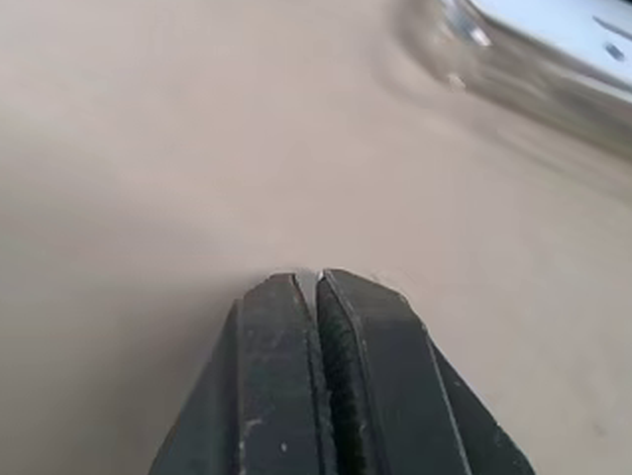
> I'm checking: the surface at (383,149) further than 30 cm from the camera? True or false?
false
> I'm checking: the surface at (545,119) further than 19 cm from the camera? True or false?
false
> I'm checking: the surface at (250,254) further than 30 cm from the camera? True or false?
false
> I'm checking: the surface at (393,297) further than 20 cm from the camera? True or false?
false
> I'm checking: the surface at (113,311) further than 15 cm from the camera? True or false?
false
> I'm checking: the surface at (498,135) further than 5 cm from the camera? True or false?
true
